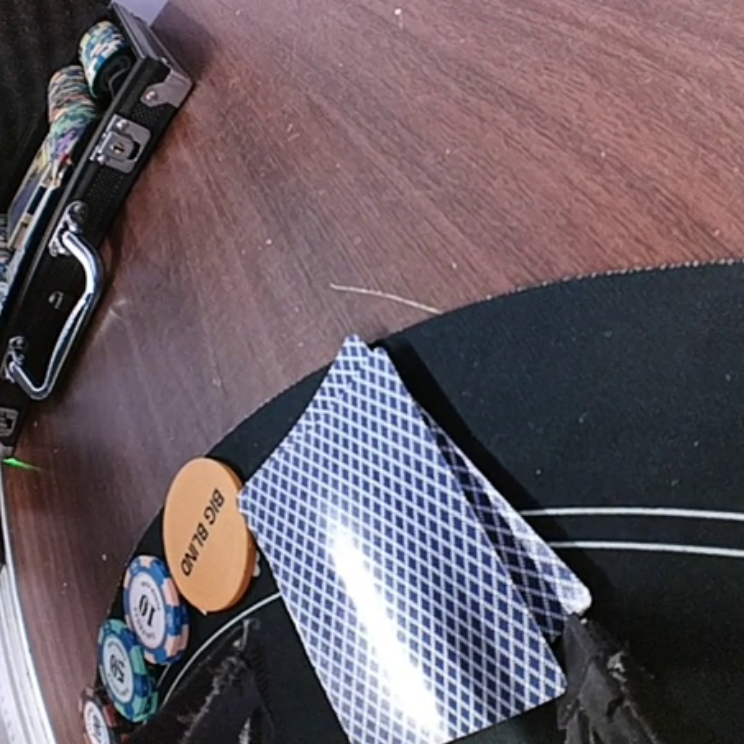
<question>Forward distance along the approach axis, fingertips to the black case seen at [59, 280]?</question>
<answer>Roughly 8.0 inches ahead of the tips.</answer>
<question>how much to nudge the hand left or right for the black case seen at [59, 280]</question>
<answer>My estimate is 7.9 inches left.</answer>
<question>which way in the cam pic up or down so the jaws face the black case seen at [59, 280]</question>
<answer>Up from the camera's view.</answer>
